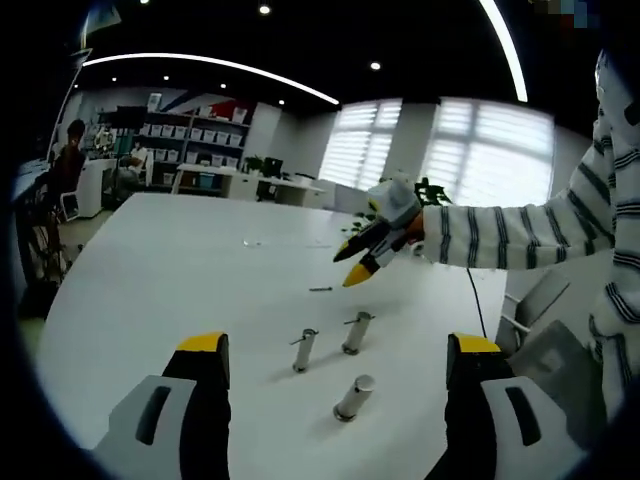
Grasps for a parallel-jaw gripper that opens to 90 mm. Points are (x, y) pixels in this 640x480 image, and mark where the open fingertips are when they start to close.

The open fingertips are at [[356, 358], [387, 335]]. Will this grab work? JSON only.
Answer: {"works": false, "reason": "misses"}

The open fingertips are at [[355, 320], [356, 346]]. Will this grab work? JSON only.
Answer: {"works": true}

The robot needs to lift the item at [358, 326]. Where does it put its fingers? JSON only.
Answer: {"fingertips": [[330, 328], [378, 338]]}

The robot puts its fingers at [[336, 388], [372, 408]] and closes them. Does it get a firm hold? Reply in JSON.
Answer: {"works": true}

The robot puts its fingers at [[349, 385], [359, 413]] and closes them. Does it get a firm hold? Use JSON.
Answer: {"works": true}

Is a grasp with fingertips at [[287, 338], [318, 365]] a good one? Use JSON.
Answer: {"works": true}

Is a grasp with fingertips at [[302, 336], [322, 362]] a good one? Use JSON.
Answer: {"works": true}

